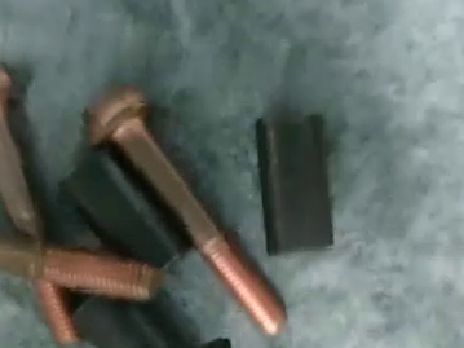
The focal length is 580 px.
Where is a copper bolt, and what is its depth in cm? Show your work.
Location: (116, 118)
Endpoints: (102, 98), (251, 318)
Size in pixels = √((251 − 102)² + (318 − 98)²) = 266 px
Real size ≈ 6.7 cm
Distance from the camera = focal length × real size ÷ size in pixels = 580 × 6.7 ÷ 266 = 14.6 cm
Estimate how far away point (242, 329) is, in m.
0.160
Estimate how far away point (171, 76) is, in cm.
15.5
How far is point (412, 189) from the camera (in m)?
0.158
